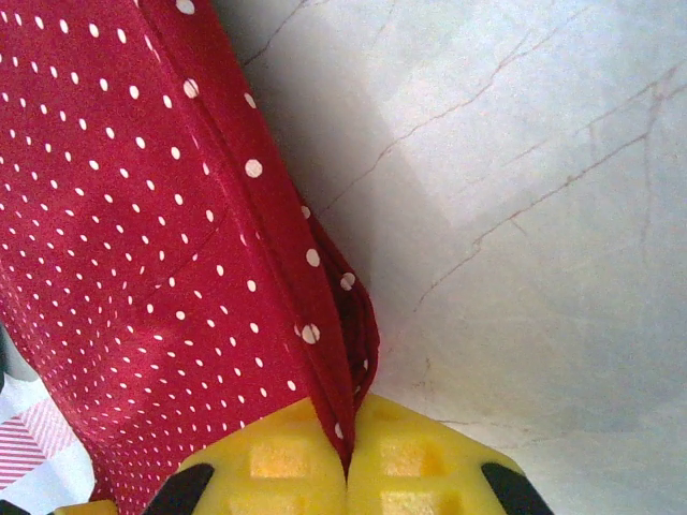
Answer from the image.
Straight-line distance, the point at (471, 155) to the point at (405, 59) (cm)?
1.9 centimetres.

Straight-line distance, the point at (39, 248) to the point at (345, 241) (cm)?
17.8 centimetres.

Straight-line distance, the point at (363, 83) to the point at (137, 173) (cm)?
8.1 centimetres.

closer one? the point at (39, 248) / the point at (363, 83)
The point at (363, 83).

